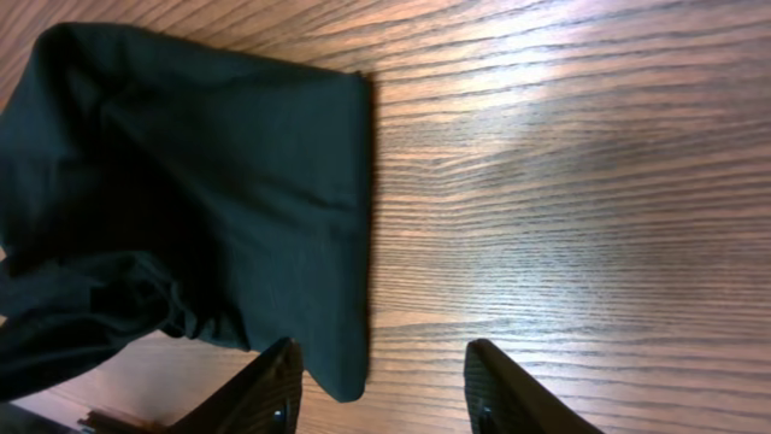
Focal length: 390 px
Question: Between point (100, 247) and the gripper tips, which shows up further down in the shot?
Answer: the gripper tips

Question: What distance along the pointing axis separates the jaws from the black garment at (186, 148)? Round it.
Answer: about 16 centimeters

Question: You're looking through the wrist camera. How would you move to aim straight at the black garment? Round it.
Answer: left by 12 centimeters, up by 1 centimeter

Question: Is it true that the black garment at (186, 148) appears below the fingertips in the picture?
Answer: no

